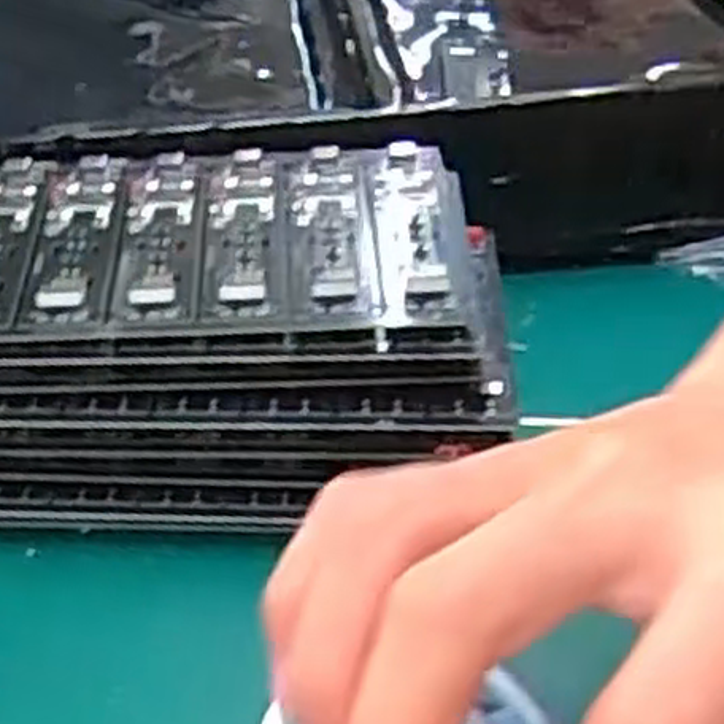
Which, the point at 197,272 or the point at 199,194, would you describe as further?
the point at 199,194

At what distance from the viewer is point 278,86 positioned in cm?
50.6

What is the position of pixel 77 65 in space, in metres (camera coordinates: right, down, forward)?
(-0.123, -0.126, 0.525)

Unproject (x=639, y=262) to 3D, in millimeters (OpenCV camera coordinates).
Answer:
(102, -36, 465)

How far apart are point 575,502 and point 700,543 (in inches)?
0.80

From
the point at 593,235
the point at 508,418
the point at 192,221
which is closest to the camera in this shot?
the point at 508,418

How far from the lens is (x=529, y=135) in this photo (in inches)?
16.85

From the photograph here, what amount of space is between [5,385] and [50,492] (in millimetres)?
35

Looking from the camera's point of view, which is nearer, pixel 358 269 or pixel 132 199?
pixel 358 269

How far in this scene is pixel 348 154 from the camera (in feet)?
1.314

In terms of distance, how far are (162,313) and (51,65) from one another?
0.237 m

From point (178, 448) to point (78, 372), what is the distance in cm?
3.5

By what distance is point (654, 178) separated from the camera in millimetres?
442

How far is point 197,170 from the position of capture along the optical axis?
395 millimetres

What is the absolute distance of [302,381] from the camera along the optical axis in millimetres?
331

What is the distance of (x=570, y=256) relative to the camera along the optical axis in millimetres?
461

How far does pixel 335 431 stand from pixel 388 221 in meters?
0.075

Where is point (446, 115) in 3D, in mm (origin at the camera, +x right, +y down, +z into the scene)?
(28, -82, 421)

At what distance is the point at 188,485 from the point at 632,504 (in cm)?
16.9

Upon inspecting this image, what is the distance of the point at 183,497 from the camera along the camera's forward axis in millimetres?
342

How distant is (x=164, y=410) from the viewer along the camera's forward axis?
1.080 ft

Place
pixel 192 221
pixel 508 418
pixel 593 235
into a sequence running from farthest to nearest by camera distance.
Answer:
1. pixel 593 235
2. pixel 192 221
3. pixel 508 418

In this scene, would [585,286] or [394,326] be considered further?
[585,286]
